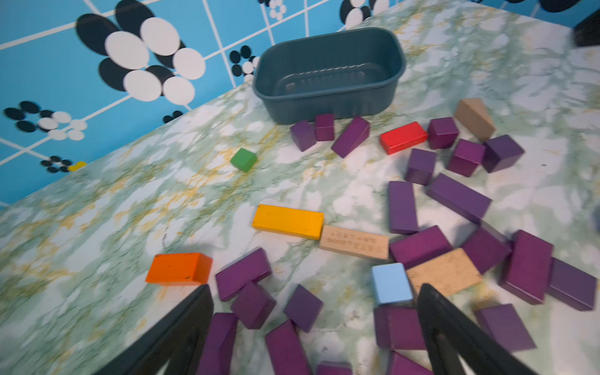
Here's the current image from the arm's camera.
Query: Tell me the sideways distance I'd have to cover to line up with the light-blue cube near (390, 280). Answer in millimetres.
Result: Right 76 millimeters
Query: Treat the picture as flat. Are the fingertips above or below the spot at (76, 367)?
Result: Above
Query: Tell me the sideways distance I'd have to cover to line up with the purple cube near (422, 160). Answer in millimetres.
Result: Right 140 millimeters
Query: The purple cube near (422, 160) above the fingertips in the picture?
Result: Yes
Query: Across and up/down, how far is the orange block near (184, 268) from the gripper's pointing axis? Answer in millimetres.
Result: Left 142 millimeters, down 107 millimeters
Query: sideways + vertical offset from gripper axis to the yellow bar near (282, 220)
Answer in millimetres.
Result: Left 35 millimeters, down 80 millimeters
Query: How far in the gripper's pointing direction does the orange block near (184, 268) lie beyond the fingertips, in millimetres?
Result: 105 millimeters
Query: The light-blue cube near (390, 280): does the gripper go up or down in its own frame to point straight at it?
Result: Down
